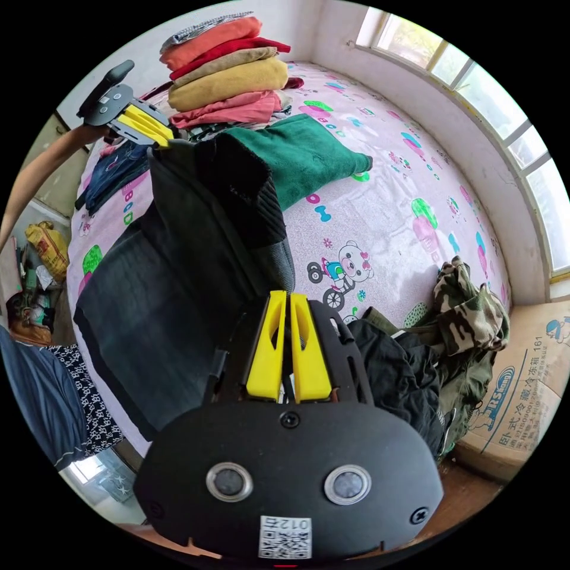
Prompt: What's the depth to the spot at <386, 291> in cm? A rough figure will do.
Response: 47 centimeters.

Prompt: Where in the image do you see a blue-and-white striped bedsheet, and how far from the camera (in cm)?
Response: No blue-and-white striped bedsheet in view, so I can't say.

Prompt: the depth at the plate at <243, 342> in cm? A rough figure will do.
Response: This image doesn't seem to have a plate in it.

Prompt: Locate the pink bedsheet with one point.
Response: <380, 196>

